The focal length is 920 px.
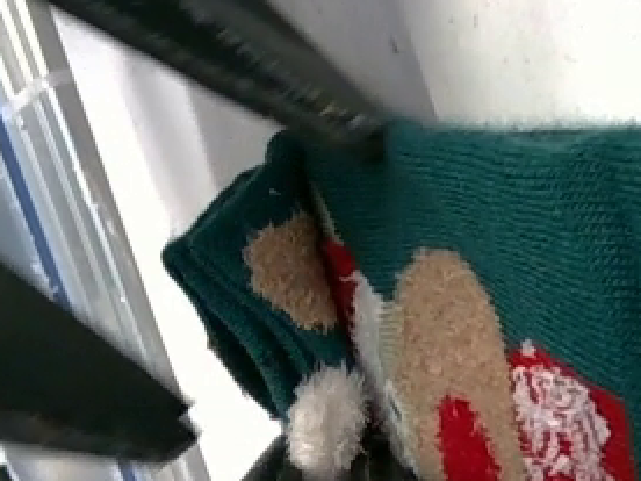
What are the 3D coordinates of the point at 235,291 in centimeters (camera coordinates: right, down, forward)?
(-1.1, 0.7, 12.4)

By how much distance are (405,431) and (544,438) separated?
2.9cm

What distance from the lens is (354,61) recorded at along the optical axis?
0.389 feet

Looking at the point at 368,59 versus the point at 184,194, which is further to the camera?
the point at 184,194

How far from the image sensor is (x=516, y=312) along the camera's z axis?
0.307ft

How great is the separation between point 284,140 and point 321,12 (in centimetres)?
1.7

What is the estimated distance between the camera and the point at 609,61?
82 millimetres

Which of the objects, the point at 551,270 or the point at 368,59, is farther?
the point at 368,59

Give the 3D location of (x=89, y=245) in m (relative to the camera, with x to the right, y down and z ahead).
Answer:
(-0.067, 0.002, 0.270)

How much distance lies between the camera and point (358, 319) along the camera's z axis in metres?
0.126

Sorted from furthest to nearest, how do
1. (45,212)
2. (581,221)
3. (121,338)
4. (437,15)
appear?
(45,212)
(121,338)
(437,15)
(581,221)

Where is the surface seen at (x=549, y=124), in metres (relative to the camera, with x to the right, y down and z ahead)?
(0.023, -0.011, 0.091)

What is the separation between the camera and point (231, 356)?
135 mm

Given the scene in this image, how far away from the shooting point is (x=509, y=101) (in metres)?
0.095

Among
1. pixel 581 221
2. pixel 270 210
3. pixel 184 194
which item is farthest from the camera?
pixel 184 194

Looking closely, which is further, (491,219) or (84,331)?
(84,331)

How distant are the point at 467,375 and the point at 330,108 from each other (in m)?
0.034

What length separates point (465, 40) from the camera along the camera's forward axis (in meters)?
0.098

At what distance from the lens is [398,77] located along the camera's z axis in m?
0.111

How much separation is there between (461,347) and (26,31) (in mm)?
181

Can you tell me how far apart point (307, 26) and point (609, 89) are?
0.053 m

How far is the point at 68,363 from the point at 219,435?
0.107m

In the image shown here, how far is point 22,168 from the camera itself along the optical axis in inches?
11.93
